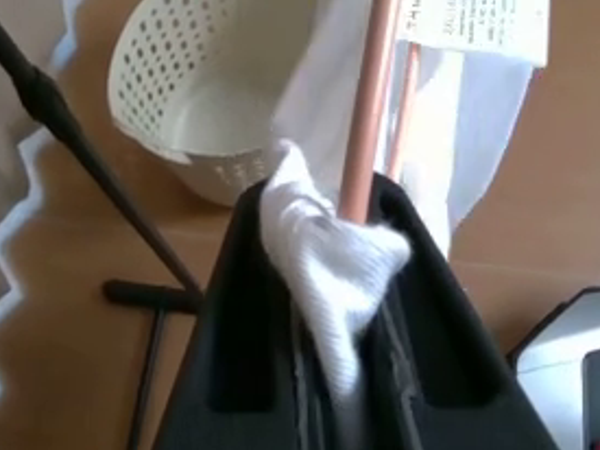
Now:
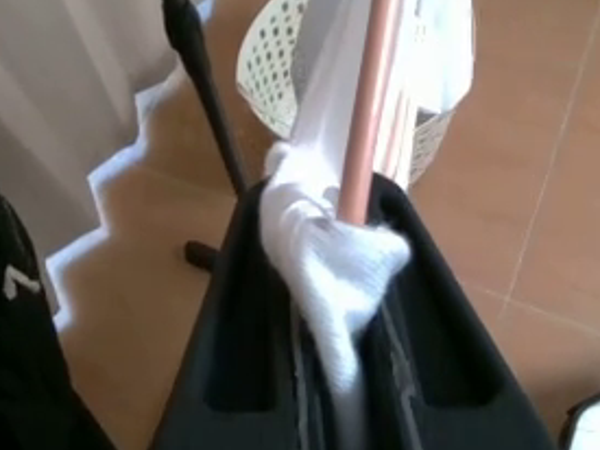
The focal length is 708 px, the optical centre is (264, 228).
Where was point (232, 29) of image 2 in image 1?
[98, 58]
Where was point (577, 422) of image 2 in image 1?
[517, 366]
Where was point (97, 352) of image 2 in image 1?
[35, 420]
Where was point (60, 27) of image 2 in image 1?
out of view
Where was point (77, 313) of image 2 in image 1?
[5, 382]
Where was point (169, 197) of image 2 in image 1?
[74, 241]
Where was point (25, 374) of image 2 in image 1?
out of view
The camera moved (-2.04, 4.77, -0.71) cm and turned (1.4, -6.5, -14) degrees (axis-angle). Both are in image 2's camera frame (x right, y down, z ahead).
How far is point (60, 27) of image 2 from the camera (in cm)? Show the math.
Same point in image 1: out of view, so can't triangulate
Estimated depth ≈ 104.4 cm
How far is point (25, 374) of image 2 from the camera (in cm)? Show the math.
Same point in image 1: out of view, so can't triangulate
Estimated depth ≈ 39.7 cm
